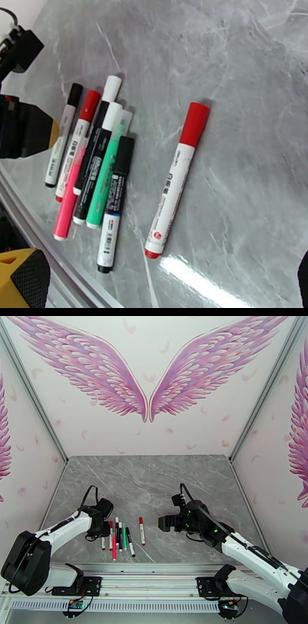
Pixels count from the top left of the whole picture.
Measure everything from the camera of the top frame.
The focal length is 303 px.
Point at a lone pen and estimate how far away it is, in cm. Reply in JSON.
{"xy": [170, 190], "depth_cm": 25.5}
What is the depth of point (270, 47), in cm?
25.5
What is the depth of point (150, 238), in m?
0.250
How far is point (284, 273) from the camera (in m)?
0.193
